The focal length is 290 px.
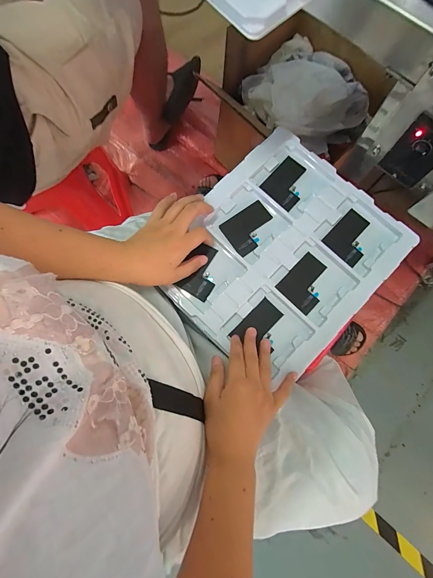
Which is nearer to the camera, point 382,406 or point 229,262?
point 229,262

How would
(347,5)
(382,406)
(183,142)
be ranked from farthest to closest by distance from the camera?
(183,142), (382,406), (347,5)

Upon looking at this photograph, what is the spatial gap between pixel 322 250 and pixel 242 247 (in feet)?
0.39

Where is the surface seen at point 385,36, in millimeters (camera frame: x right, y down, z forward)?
(290, -432, 508)

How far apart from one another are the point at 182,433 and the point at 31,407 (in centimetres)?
16.7

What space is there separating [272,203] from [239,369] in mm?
255

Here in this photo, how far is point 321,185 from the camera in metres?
0.46

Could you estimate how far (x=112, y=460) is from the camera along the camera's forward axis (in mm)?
178

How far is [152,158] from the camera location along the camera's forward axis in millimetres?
1102

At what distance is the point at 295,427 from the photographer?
0.40 m

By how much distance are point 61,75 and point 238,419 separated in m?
0.59

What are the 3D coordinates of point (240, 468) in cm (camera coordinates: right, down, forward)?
(2.5, 18.6, 30.3)

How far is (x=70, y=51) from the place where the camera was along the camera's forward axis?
0.48 m

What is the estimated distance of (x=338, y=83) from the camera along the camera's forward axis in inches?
28.30

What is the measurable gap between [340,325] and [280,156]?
278mm

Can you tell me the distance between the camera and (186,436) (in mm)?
299

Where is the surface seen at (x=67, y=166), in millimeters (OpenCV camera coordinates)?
(-282, -232, 560)

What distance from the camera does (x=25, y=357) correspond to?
0.18 m

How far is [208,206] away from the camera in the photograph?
1.408 ft

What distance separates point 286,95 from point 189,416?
78.0cm

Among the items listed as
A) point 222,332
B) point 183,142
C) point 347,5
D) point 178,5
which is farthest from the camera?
point 178,5

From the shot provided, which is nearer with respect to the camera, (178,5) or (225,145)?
(225,145)
